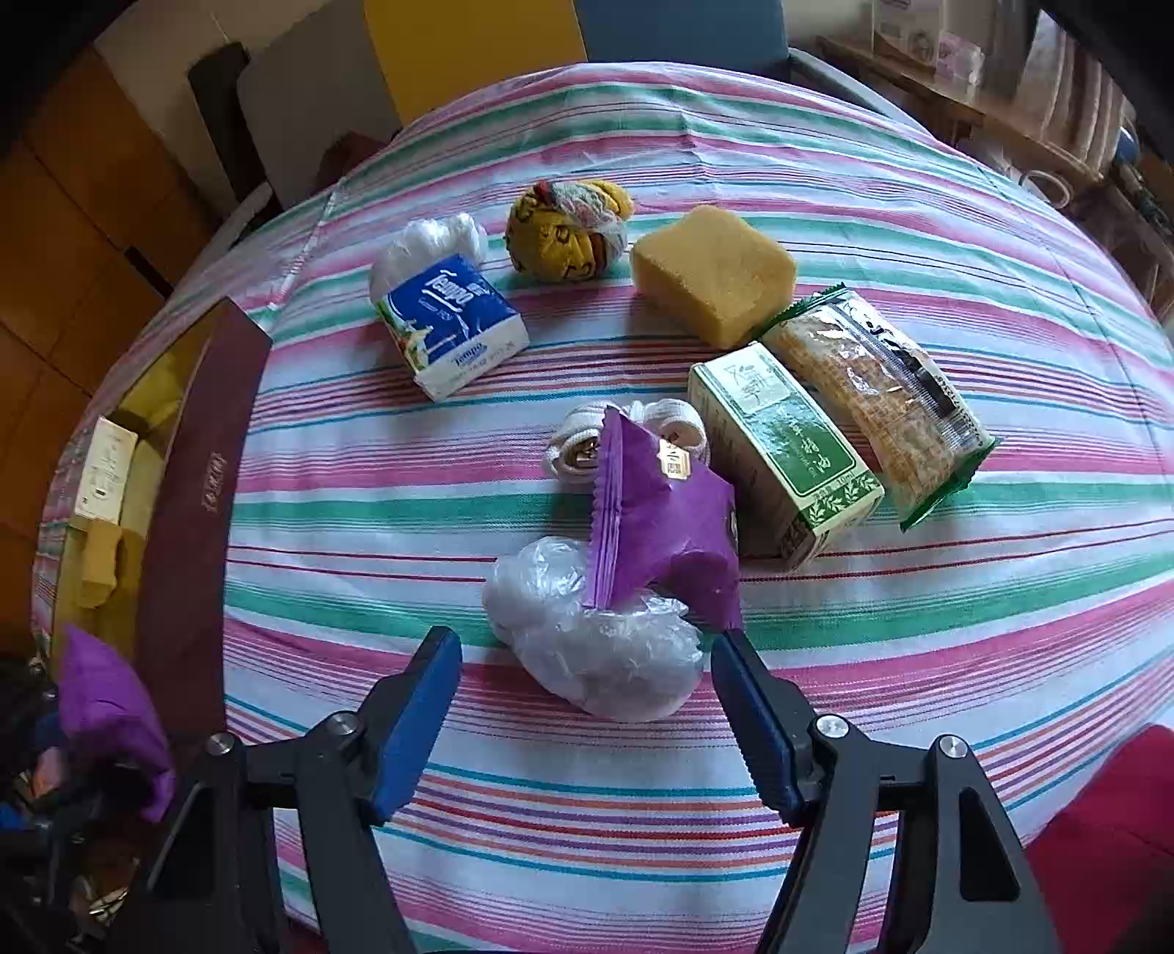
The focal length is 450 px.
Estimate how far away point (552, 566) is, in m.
0.123
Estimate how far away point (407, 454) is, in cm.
18.7
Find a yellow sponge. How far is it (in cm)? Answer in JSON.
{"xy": [711, 269], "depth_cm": 15.7}
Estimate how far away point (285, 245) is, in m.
0.326
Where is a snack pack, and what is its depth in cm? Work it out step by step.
Location: (662, 518)
Edge pixels: (593, 511), (734, 524)
Span in the image = sqrt((734 - 593)**2 + (524 - 511)**2) = 142 px
Actual span ~ 3.8 cm
Depth = focal length * actual span / span in the image = 450 * 3.8 / 142 = 12.0 cm
